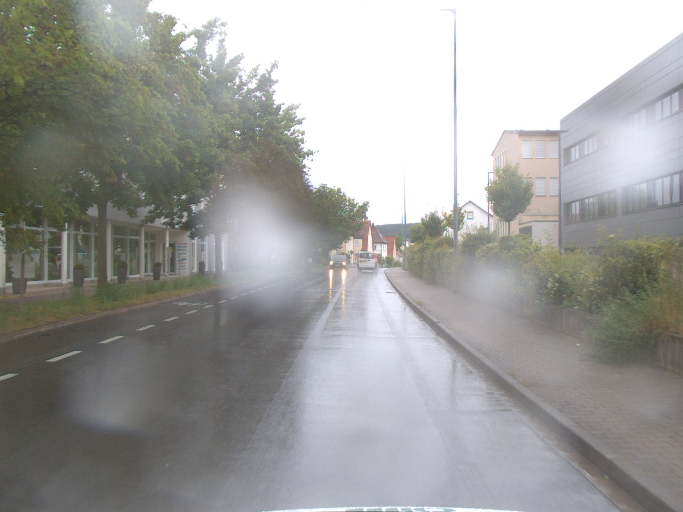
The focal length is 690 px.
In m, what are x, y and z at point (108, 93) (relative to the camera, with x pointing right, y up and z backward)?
(-3.51, 2.34, -10.51)

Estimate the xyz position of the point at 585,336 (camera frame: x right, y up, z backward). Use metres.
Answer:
(3.40, -1.07, -9.49)

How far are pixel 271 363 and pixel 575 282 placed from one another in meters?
5.88

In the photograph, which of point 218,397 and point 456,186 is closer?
point 218,397

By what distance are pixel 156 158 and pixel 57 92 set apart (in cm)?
493

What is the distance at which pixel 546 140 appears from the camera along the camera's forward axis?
6267cm

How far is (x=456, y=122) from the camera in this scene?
25389 mm

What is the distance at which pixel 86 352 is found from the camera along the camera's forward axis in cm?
1055

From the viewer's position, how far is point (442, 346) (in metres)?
12.0

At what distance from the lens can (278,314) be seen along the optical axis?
52391 millimetres

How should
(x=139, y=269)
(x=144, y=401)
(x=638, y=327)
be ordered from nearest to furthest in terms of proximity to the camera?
(x=144, y=401) < (x=638, y=327) < (x=139, y=269)

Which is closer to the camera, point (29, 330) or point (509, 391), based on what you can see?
point (509, 391)

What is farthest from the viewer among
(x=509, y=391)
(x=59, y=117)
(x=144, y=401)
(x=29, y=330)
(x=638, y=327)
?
(x=59, y=117)

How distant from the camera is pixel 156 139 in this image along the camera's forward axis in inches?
564

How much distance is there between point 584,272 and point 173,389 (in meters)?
6.81

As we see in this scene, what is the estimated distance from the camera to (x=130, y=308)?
17.7 meters

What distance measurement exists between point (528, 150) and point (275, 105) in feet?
110

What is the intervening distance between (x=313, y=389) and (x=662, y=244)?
495 cm

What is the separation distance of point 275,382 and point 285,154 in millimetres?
27555

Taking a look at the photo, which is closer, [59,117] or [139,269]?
[59,117]

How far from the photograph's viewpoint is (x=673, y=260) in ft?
29.5

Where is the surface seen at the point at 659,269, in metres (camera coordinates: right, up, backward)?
(4.39, -0.17, -9.37)

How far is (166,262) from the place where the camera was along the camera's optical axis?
4548 cm
